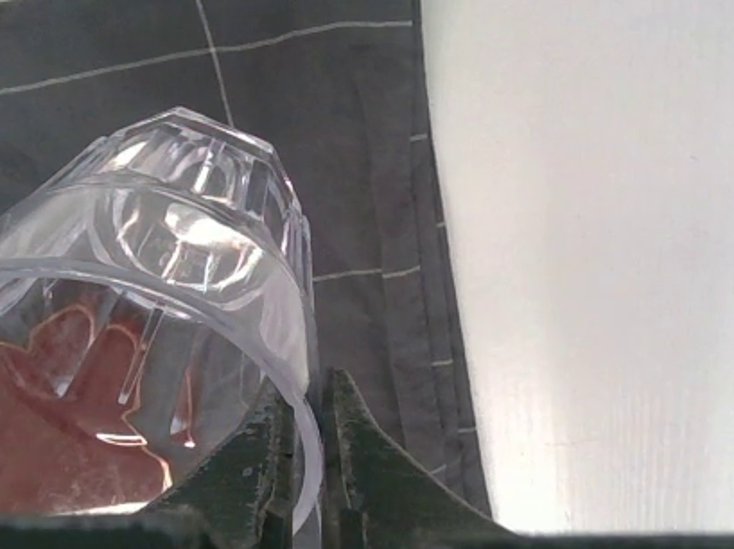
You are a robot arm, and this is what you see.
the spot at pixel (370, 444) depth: 4 in
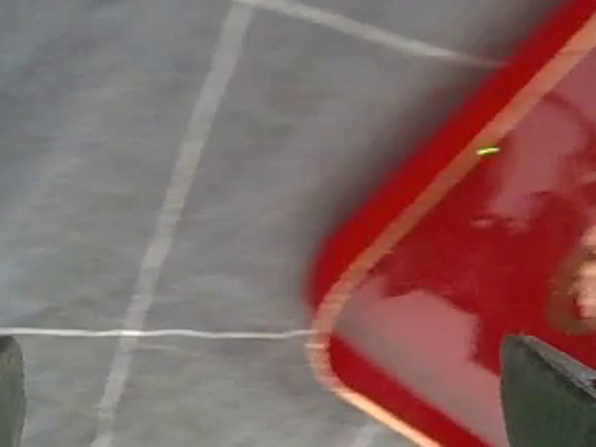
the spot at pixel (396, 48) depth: 8 in
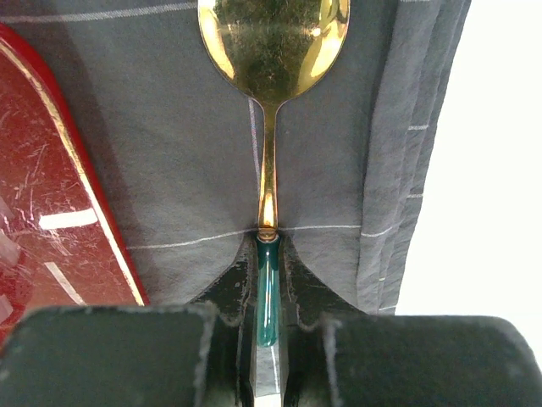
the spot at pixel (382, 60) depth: 4 in
